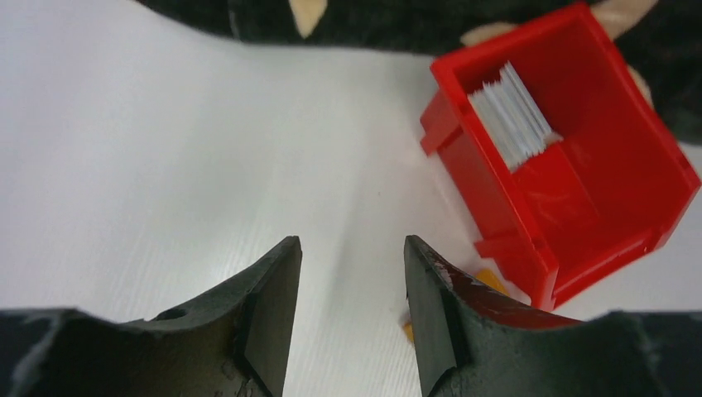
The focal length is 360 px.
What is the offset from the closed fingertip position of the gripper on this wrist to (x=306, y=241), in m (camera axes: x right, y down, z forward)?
(-0.035, 0.012, 0.116)

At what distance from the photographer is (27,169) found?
0.839 feet

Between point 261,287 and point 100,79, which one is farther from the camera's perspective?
point 100,79

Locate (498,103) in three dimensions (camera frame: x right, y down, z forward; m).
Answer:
(0.090, -0.061, 0.227)

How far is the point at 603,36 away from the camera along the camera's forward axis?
0.23m

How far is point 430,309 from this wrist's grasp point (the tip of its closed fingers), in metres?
0.06

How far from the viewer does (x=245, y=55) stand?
28.7cm

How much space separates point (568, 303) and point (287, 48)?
301mm

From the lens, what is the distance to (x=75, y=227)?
252 millimetres

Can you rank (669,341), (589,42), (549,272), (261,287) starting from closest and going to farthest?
(669,341) < (261,287) < (549,272) < (589,42)

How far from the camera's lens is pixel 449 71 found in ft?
0.71

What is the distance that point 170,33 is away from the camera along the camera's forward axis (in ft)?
0.93

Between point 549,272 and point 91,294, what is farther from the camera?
point 91,294

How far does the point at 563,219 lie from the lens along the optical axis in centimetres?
28.5

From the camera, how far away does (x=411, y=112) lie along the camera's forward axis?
0.29m

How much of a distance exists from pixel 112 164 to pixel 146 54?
0.09m

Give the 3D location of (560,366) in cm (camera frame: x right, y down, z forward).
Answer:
(2.4, 2.0, 4.1)

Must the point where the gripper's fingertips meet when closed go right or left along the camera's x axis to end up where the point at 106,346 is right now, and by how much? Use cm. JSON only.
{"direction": "left", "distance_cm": 2.4}

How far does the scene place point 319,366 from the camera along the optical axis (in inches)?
9.88

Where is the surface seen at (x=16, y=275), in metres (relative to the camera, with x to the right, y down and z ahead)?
(-0.233, 0.052, 0.243)

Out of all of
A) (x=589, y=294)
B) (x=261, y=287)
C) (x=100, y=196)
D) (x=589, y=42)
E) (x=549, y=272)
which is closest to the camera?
(x=261, y=287)

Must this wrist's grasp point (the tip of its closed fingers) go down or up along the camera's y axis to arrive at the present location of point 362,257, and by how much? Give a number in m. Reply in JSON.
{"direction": "down", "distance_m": 0.025}

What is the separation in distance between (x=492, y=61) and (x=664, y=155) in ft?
0.40

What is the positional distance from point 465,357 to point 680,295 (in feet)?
1.08

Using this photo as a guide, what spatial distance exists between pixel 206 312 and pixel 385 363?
0.21 m

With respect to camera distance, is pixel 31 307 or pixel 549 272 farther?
pixel 31 307

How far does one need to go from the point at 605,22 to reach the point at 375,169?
187 mm
